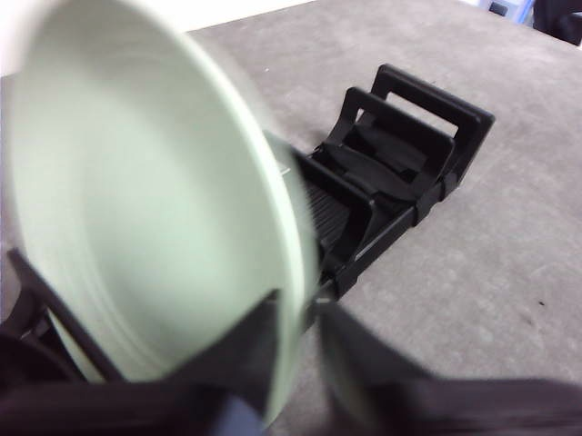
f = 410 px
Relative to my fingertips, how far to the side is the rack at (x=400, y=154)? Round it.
4 inches to the right
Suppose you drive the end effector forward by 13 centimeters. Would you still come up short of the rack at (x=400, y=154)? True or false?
true
